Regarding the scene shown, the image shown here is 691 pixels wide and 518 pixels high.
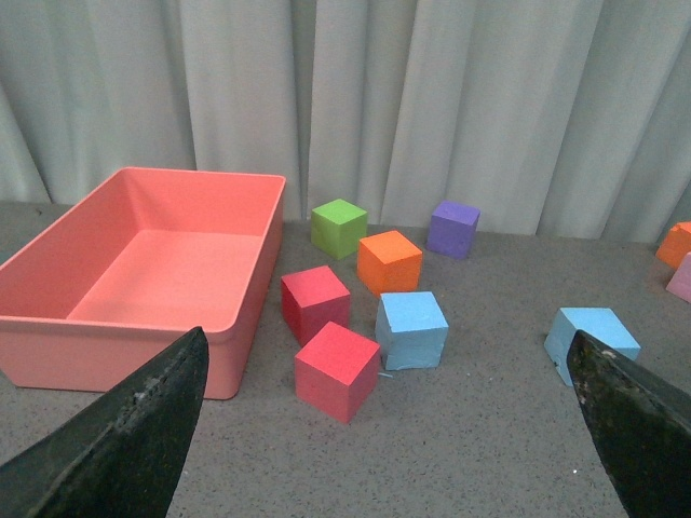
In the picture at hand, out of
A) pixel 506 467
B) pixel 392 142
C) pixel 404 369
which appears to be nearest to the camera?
pixel 506 467

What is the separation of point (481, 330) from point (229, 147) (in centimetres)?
46.7

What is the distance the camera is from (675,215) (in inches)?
28.30

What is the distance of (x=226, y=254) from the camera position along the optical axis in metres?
0.635

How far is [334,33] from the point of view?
57.1 cm

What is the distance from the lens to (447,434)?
403 mm

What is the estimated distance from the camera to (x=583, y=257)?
2.247 ft

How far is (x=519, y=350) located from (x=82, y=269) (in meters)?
0.541

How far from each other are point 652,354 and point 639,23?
428 mm

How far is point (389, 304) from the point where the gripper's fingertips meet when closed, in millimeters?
362

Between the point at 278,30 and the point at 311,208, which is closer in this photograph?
the point at 278,30

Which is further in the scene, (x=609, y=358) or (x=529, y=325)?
(x=529, y=325)

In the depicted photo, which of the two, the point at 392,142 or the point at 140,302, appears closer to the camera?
the point at 140,302

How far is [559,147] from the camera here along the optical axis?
65.2 centimetres

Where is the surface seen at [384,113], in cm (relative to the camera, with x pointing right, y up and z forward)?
(6.1, 23.0, 65.2)

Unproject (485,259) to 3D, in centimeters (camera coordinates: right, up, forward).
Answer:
(21.6, 0.9, 66.3)

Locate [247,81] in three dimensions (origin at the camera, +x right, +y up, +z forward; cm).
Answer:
(-14.1, 26.7, 62.2)

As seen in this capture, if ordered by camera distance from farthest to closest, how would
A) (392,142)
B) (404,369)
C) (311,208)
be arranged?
(311,208), (392,142), (404,369)

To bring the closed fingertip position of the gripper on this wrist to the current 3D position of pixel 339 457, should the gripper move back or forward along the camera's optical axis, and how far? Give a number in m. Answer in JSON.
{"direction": "forward", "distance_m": 0.277}

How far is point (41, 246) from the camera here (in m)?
0.462

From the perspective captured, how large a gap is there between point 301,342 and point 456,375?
0.172m

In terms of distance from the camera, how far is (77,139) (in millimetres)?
702

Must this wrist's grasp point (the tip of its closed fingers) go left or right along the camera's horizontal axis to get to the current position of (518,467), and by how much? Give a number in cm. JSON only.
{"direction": "right", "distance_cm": 14.4}

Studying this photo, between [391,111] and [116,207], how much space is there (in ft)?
1.396

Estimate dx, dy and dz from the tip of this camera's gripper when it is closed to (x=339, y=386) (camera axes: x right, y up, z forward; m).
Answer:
(-0.015, -0.089, 0.277)

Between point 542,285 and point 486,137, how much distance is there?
0.237 meters

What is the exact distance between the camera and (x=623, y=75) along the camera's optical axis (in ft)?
1.952
